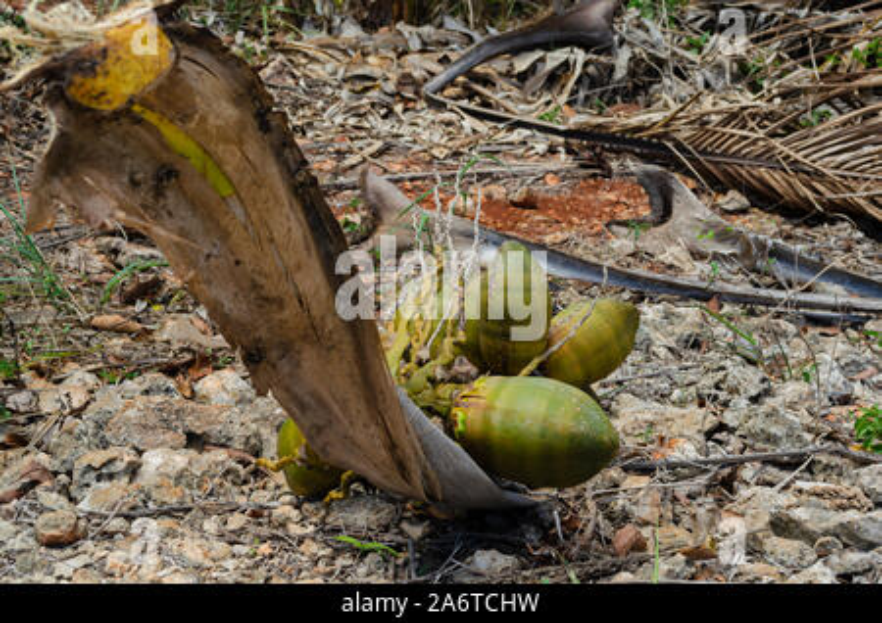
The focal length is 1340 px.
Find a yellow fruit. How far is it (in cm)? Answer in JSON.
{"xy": [590, 341], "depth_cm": 213.0}
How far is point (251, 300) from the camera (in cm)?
180.4
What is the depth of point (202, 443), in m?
2.291
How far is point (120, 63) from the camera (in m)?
1.563
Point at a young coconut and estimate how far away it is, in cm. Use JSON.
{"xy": [534, 430], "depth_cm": 194.1}
